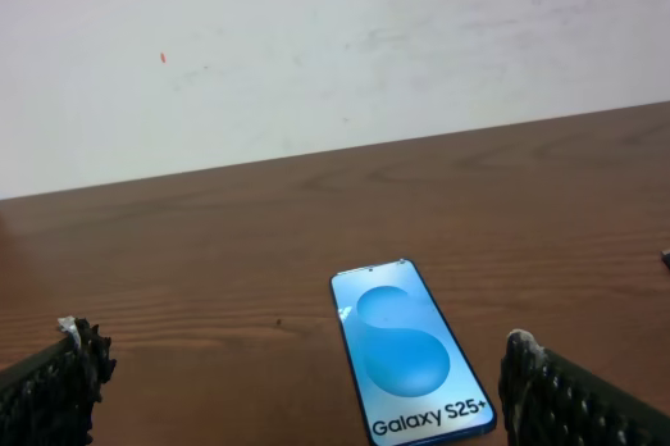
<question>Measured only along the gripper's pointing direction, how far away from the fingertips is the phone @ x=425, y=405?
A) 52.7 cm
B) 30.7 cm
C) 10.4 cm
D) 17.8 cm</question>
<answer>C)</answer>
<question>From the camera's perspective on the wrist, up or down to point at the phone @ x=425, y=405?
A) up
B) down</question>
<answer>B)</answer>
